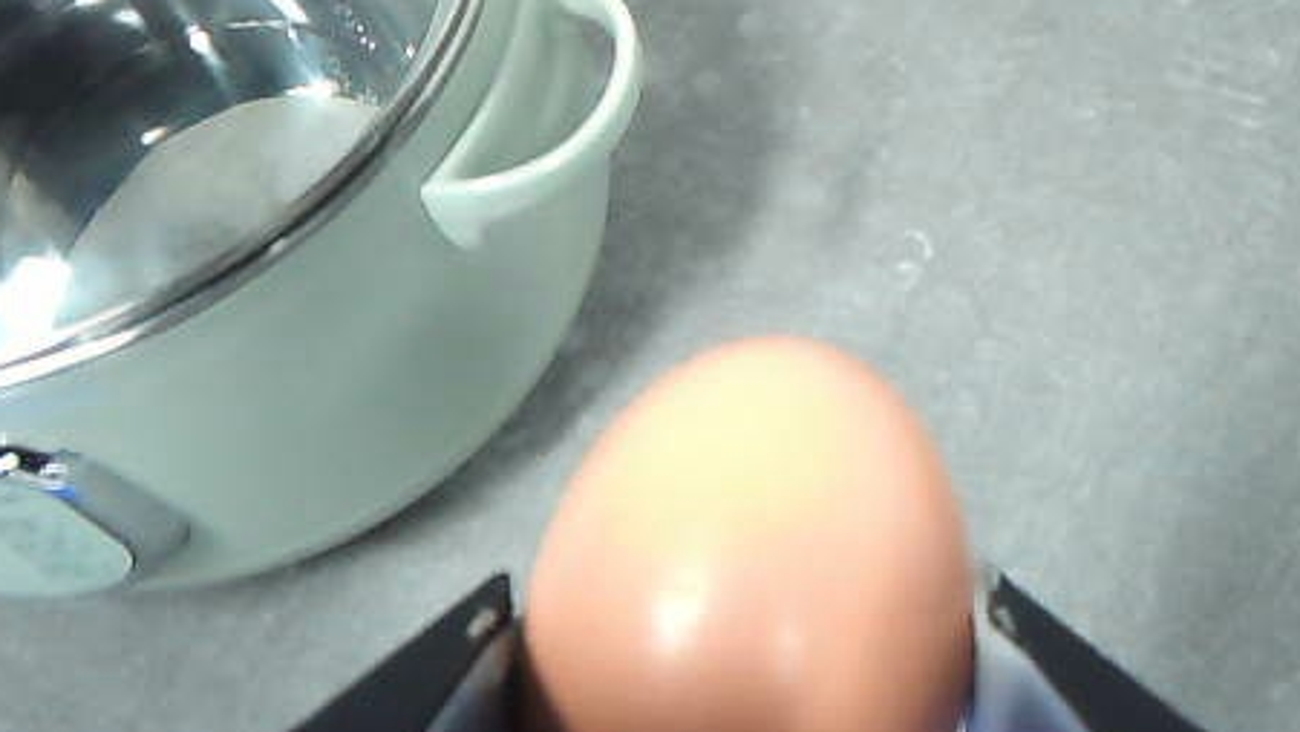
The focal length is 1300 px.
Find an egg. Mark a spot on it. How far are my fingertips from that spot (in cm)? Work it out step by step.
Where the fingertips would meet: at (742, 606), depth ≈ 13.4 cm
Egg: at (750, 649), depth ≈ 10.4 cm
Ahead = object depth - fingertip depth = 10.4 - 13.4 = -3.0 cm
Right of the fingertips ≈ 0.1 cm
Down from the fingertips ≈ -0.2 cm
Total distance = sqrt(ahead^2 + right^2 + down^2) = sqrt((-3.0)^2 + 0.1^2 + (-0.2)^2) = 3.0 cm
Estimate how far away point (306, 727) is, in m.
0.095
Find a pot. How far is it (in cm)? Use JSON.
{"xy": [217, 113], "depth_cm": 43.6}
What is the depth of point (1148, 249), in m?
0.400
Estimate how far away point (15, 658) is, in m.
0.383
